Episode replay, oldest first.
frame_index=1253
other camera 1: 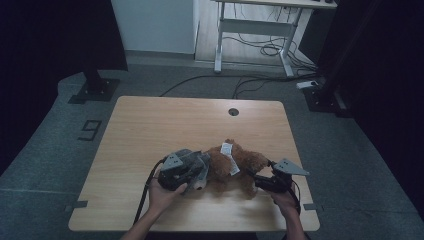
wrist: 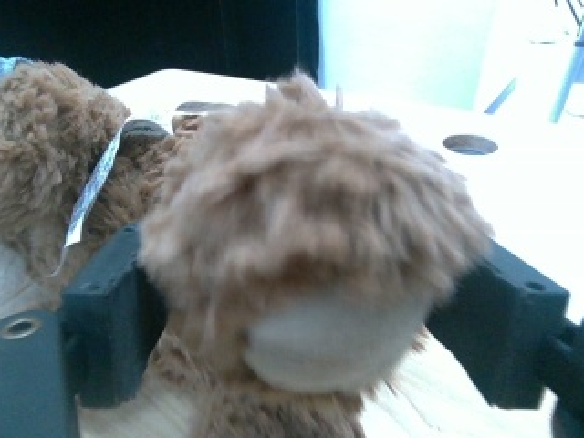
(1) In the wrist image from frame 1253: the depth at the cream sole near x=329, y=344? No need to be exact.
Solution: The cream sole near x=329, y=344 lies at roughly 8 centimetres from the camera.
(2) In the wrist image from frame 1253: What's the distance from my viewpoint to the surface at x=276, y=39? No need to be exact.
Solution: The photo places the surface at x=276, y=39 at a depth of 159 centimetres.
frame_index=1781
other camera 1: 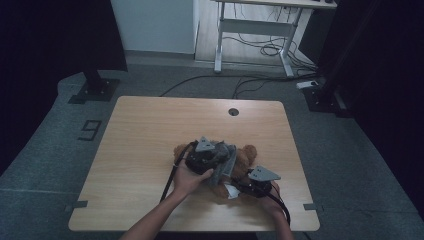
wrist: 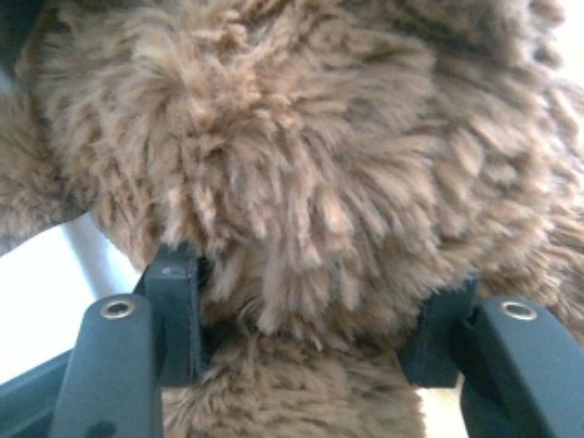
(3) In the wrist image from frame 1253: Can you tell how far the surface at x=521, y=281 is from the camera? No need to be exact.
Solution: Relative to the camera, the surface at x=521, y=281 sits at a depth of 7 centimetres.
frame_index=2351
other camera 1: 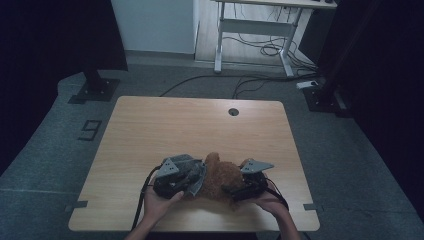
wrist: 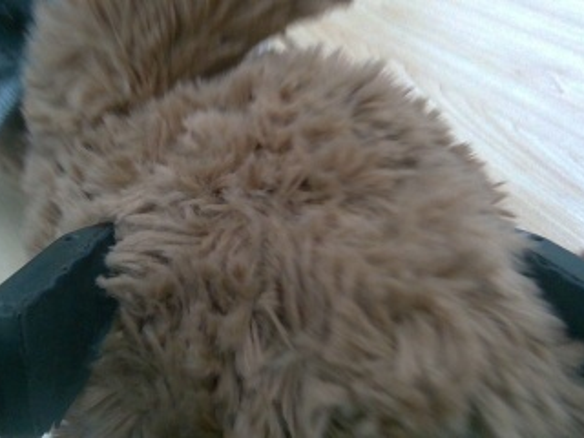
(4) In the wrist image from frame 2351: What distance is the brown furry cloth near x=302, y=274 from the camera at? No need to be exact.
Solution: The photo places the brown furry cloth near x=302, y=274 at a depth of 7 centimetres.
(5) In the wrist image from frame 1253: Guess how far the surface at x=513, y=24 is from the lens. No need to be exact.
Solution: Looking through the camera, the surface at x=513, y=24 is about 173 centimetres away.
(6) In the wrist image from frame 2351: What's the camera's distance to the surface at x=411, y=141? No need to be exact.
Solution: The photo places the surface at x=411, y=141 at a depth of 8 centimetres.
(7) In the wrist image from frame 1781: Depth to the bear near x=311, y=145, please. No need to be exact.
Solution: The distance between the lens and the bear near x=311, y=145 is 7 centimetres.
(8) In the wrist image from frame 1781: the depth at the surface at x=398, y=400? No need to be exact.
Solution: Measured from the camera, the surface at x=398, y=400 is 8 centimetres away.
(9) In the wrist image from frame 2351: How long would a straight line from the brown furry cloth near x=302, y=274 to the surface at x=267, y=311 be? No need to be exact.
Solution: The real-world distance between the brown furry cloth near x=302, y=274 and the surface at x=267, y=311 is approximately 1 centimetre.
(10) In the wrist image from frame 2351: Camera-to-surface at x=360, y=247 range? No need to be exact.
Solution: The range from the camera to the surface at x=360, y=247 is 7 centimetres.
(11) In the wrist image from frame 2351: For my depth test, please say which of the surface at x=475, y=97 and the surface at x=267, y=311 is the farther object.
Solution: Checking the surface at x=475, y=97 against the surface at x=267, y=311, the farther from the camera turns out to be the surface at x=475, y=97.
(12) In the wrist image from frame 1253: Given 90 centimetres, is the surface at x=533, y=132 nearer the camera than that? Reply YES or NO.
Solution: YES.
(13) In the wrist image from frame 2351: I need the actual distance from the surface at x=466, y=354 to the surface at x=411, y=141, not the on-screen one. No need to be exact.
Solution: The distance of the surface at x=466, y=354 from the surface at x=411, y=141 is about 4 centimetres.
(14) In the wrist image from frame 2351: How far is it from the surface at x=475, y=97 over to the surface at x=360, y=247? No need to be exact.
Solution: A straight line from the surface at x=475, y=97 to the surface at x=360, y=247 would be 24 centimetres long.
